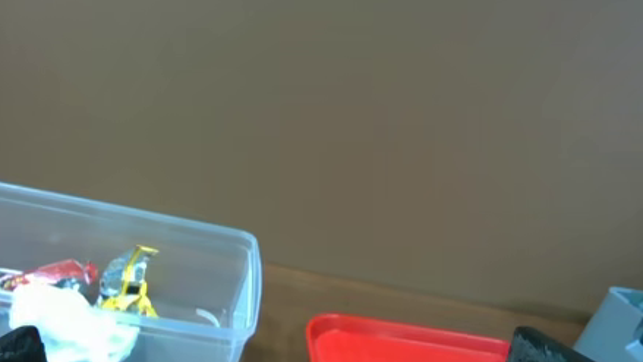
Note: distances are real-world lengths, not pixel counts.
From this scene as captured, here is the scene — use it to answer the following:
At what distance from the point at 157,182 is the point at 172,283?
15.7 centimetres

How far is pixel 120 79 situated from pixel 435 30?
0.393m

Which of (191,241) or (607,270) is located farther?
(607,270)

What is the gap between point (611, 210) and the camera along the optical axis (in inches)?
28.09

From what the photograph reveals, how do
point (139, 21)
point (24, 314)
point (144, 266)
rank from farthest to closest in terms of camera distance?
1. point (139, 21)
2. point (144, 266)
3. point (24, 314)

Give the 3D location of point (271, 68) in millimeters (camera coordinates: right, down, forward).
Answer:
(-63, -140, 588)

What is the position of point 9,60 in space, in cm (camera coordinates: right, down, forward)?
(-37.9, -14.6, 54.4)

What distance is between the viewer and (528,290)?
74.1cm

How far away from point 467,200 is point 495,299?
0.174 metres

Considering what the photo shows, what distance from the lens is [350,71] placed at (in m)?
0.602

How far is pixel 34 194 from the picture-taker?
47.7 cm

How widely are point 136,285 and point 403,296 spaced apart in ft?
1.252

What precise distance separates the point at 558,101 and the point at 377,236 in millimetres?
297

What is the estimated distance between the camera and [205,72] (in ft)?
1.901

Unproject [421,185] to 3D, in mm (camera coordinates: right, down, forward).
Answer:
(134, 6, 664)

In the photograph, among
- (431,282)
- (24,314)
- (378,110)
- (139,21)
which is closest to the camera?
(24,314)

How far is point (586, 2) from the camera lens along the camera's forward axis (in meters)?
0.611

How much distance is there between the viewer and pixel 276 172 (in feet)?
2.074

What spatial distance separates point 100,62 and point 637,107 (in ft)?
2.296

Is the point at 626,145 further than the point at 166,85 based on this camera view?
Yes

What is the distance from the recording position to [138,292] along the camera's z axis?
1.531 feet

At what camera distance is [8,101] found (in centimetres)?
56.0

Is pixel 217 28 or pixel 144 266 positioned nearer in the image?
pixel 144 266
